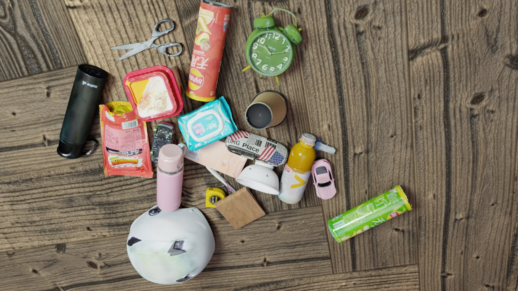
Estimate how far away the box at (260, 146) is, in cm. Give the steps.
Edges: (225, 139), (287, 157)
Actual size across the view ≈ 16.3 cm
Apparent size = sqrt((287 - 225)^2 + (157 - 139)^2) = 65 px
Focal length ≈ 370 px
Distance = focal length * actual size / apparent size = 370 * 16.3 / 65 = 92.8 cm
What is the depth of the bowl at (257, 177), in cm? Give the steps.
Edges: (235, 178), (279, 193)
Actual size across the view ≈ 11.9 cm
Apparent size = sqrt((279 - 235)^2 + (193 - 178)^2) = 46 px
Distance = focal length * actual size / apparent size = 370 * 11.9 / 46 = 95.7 cm
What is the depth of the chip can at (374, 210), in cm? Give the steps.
Edges: (329, 231), (406, 195)
Actual size across the view ≈ 22.7 cm
Apparent size = sqrt((406 - 329)^2 + (231 - 195)^2) = 85 px
Distance = focal length * actual size / apparent size = 370 * 22.7 / 85 = 98.8 cm
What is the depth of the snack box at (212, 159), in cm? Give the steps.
Edges: (186, 148), (241, 170)
Actual size across the view ≈ 15.7 cm
Apparent size = sqrt((241 - 186)^2 + (170 - 148)^2) = 59 px
Distance = focal length * actual size / apparent size = 370 * 15.7 / 59 = 98.5 cm
